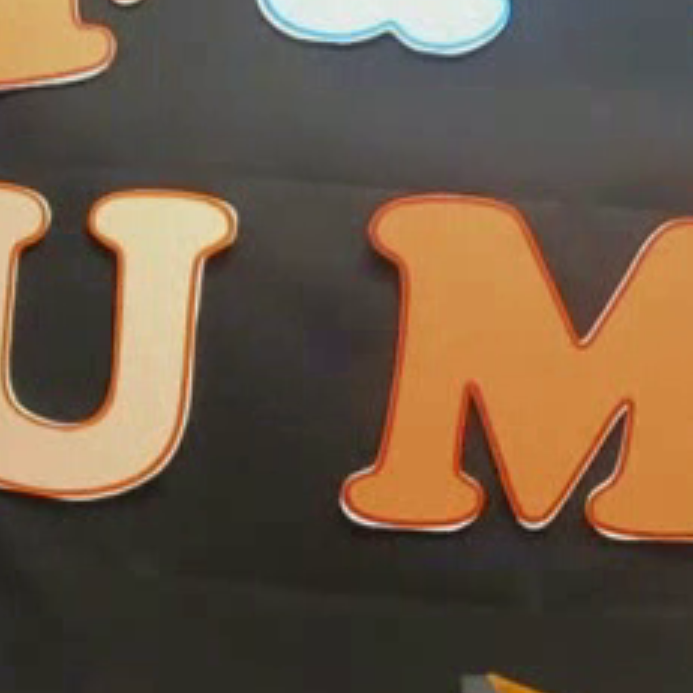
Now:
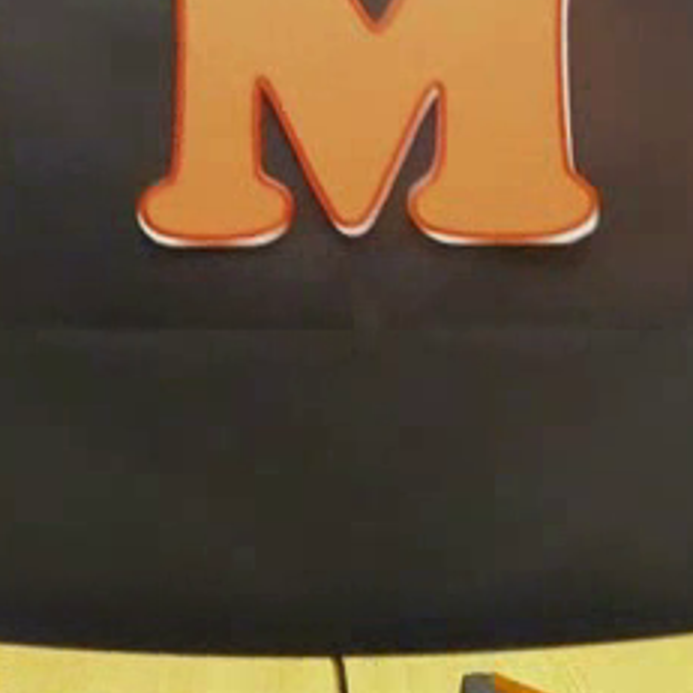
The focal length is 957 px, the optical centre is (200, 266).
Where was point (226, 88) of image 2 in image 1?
[438, 390]
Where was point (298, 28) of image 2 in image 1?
[510, 338]
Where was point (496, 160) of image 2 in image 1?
[670, 470]
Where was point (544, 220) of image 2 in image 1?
out of view
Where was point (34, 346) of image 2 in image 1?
[221, 592]
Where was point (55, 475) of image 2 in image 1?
out of view
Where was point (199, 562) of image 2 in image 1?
out of view
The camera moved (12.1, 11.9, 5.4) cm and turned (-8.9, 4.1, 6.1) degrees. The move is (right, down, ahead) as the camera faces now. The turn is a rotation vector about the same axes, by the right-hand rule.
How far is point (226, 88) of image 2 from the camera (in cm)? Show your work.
Same point in image 1: (438, 390)
Lens distortion: too large to triangulate
Depth by eye ~ 71.5 cm
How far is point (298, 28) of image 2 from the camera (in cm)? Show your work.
Same point in image 1: (510, 338)
Lens distortion: too large to triangulate
Depth by eye ~ 70.4 cm
